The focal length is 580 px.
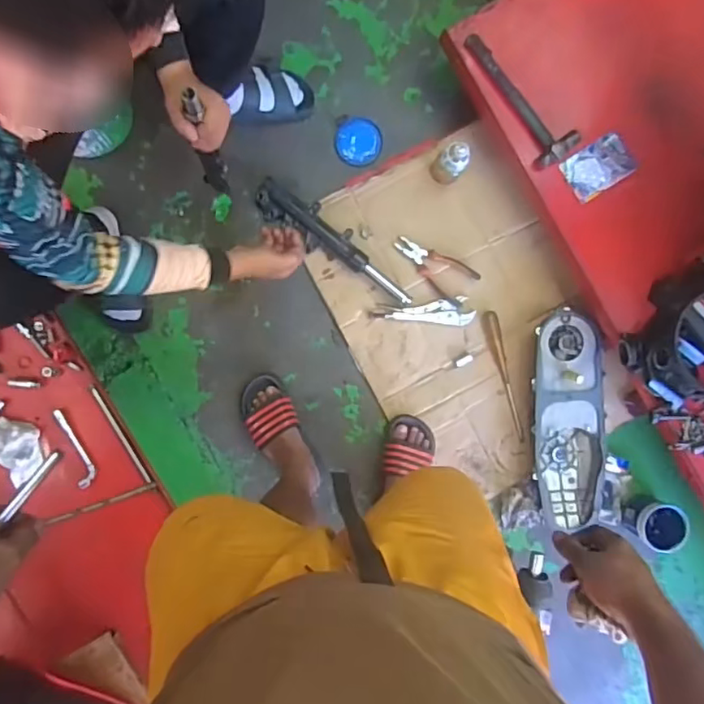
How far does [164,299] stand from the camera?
4.280 ft

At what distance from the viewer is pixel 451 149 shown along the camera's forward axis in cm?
118.7

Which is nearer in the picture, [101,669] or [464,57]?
[101,669]

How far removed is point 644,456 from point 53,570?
132.2 centimetres

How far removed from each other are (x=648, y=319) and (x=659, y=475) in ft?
1.41

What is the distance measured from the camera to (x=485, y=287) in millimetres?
1330

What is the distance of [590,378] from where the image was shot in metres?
1.31

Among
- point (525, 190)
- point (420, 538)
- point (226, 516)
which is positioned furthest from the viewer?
point (525, 190)

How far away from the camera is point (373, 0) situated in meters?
1.31

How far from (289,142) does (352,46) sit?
0.878 ft

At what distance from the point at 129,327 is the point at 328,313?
0.45 metres

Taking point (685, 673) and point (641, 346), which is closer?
point (685, 673)

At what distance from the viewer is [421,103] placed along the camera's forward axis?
1.31 meters

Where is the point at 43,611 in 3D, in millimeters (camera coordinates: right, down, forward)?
(-592, 496, 1106)

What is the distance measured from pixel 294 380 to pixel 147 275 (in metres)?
0.55

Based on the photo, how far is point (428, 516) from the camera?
67.1cm

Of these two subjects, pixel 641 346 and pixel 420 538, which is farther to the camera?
pixel 641 346

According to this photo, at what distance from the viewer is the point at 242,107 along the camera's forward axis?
1.24 m

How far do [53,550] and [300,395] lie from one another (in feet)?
1.93

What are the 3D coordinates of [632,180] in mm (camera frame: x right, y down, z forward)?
(591, -362, 1214)

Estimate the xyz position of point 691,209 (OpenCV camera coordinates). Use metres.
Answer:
(0.712, -0.301, 1.212)

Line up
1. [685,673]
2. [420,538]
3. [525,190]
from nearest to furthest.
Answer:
1. [685,673]
2. [420,538]
3. [525,190]

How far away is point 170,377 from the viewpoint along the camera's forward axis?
132.9 cm
